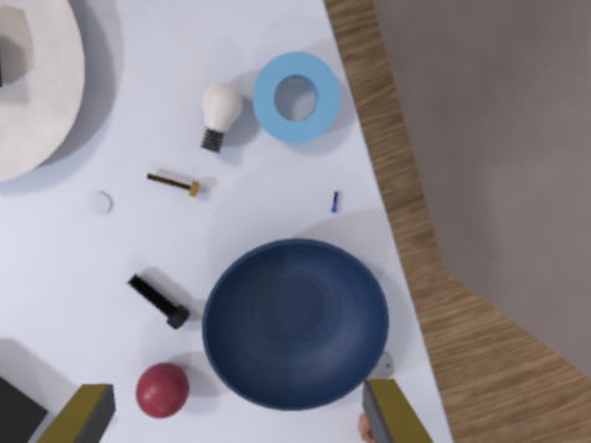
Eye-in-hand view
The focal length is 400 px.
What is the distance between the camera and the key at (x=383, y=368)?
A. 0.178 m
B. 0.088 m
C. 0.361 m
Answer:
C
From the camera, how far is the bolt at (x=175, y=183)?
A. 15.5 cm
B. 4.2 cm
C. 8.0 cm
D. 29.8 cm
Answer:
D
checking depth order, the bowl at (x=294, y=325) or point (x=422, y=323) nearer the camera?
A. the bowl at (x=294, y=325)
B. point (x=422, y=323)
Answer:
A
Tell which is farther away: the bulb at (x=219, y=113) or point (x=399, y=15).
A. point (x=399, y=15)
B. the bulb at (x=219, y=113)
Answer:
A
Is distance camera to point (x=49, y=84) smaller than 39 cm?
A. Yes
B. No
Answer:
A
